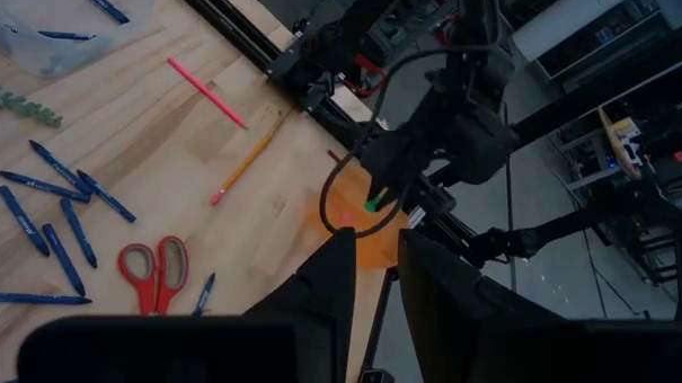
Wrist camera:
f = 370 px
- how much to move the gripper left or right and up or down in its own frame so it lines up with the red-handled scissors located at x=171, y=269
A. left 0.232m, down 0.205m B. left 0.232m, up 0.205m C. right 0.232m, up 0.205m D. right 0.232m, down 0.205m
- A. left 0.232m, down 0.205m
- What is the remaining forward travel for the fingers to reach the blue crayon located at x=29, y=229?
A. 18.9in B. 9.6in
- B. 9.6in
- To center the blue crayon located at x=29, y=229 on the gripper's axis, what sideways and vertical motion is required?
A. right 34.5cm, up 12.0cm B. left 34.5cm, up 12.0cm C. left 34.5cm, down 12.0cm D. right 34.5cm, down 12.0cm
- C. left 34.5cm, down 12.0cm
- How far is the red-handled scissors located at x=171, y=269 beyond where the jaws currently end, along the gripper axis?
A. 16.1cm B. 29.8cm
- B. 29.8cm
